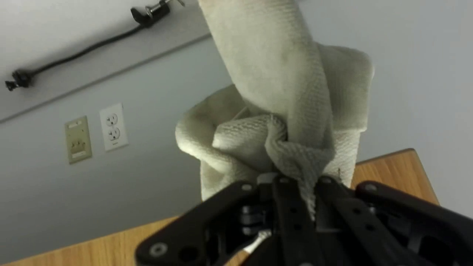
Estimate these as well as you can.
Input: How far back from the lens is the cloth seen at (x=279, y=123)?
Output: Its depth is about 14.8 centimeters.
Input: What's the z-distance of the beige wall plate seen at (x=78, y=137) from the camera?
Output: About 74.2 centimeters from the camera.
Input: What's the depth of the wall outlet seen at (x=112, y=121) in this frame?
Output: Somewhere near 72.5 centimeters.
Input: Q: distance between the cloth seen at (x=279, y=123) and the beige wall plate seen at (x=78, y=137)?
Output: Straight line: 75.0 centimeters.
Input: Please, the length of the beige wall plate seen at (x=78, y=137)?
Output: It measures roughly 11.8 centimeters.
